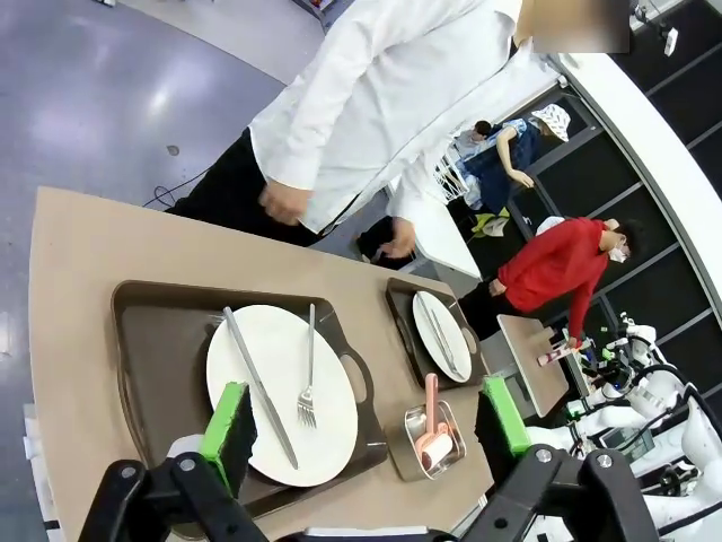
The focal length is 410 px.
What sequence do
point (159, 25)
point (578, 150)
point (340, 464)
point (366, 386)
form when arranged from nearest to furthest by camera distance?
point (340, 464)
point (366, 386)
point (159, 25)
point (578, 150)

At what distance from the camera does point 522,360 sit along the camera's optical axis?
6.374ft

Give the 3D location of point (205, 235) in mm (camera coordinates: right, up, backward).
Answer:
(-230, 62, -580)

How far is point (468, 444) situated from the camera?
866 mm

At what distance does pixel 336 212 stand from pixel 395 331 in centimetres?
28.2

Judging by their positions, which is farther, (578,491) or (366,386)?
(366,386)

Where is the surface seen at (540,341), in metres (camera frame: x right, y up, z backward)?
(1.169, -0.415, -2.456)

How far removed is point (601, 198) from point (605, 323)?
55.82 inches

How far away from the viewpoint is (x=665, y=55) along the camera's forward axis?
11.042 ft

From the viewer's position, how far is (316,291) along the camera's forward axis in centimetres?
72.5

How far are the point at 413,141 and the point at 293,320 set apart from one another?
15.73 inches

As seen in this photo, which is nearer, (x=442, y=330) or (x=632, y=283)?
(x=442, y=330)

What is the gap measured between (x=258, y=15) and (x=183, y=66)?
78.93 inches

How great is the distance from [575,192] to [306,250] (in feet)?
14.645

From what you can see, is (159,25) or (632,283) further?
(632,283)

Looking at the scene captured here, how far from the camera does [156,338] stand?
429 millimetres

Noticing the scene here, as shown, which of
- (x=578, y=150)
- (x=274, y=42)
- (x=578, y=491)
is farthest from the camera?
(x=578, y=150)

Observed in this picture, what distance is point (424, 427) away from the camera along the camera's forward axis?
2.329 feet

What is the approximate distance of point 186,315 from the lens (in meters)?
0.482

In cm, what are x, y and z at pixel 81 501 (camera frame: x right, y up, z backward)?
(-25.1, -20.3, -26.9)

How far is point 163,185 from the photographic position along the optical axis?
1.660 meters

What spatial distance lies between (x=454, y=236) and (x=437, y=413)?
3.571 ft

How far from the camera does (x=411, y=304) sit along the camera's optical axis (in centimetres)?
100.5
